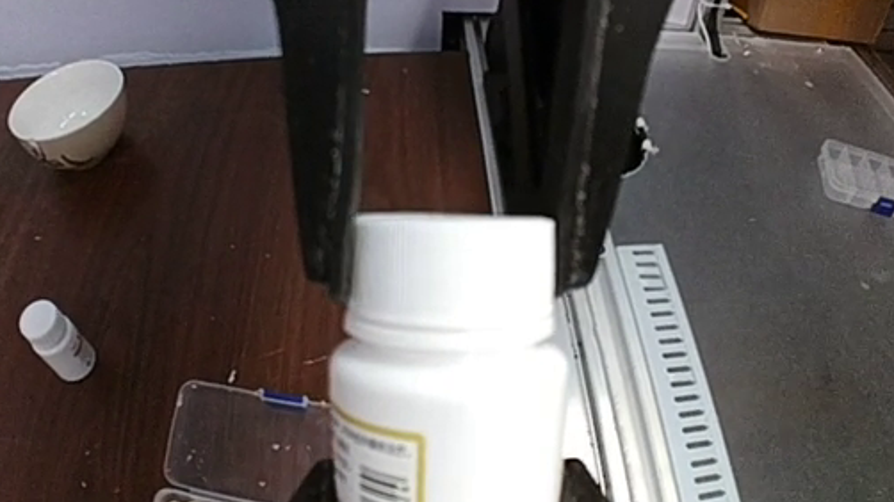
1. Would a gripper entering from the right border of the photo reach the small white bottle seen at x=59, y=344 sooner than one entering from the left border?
no
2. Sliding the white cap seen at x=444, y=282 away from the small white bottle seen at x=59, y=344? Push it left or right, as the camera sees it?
right
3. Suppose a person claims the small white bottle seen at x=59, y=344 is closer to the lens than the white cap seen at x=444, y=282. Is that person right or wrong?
wrong
